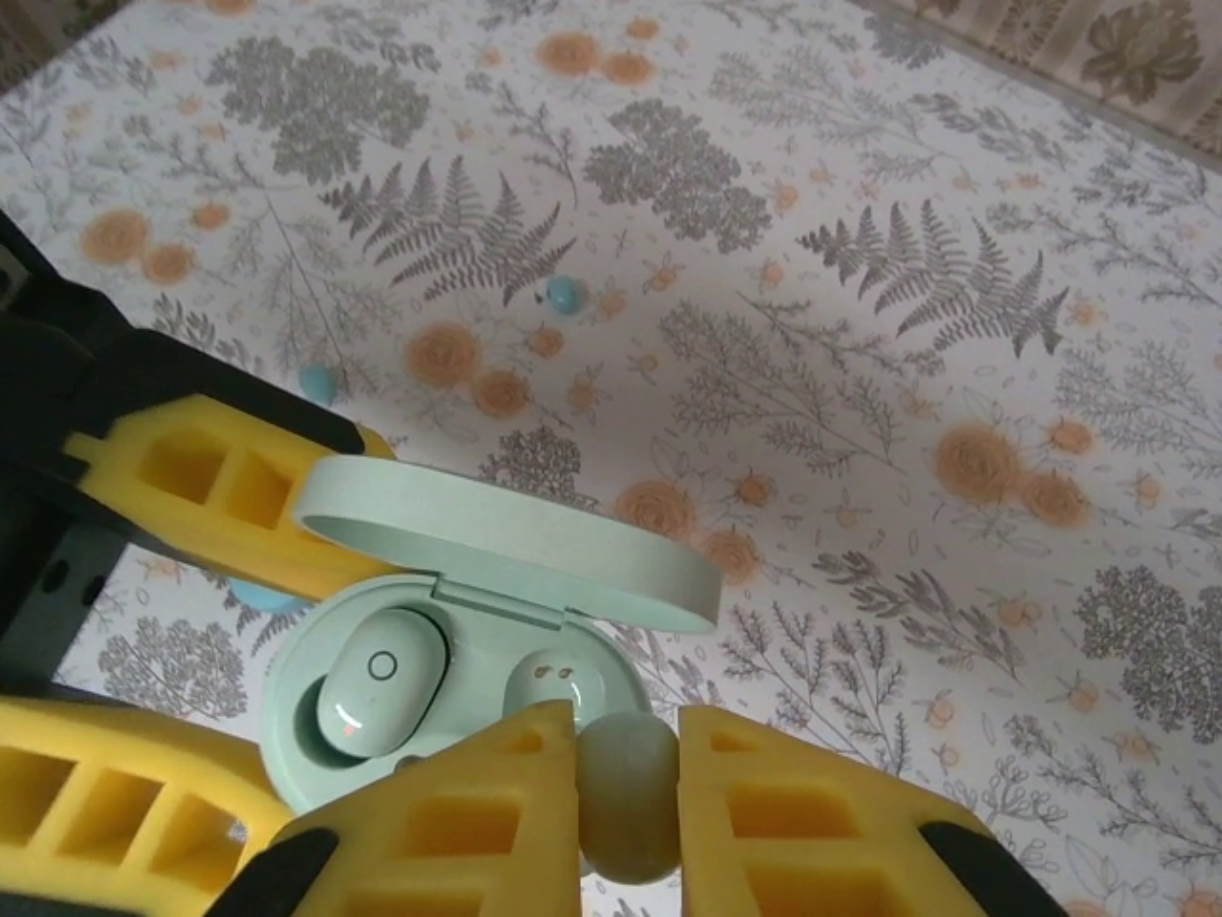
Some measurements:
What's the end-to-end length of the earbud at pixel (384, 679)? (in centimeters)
2 cm.
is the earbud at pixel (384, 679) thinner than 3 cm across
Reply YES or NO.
YES.
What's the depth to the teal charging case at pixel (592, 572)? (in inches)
3 in.
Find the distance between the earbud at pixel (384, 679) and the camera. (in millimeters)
104 mm.
